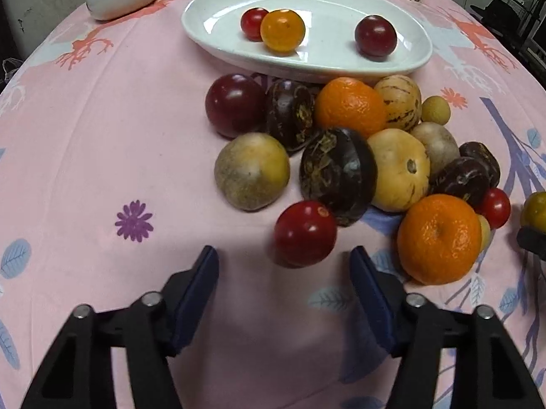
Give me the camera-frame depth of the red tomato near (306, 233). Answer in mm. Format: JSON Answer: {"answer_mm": 105}
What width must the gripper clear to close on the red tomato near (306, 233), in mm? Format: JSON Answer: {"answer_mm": 28}
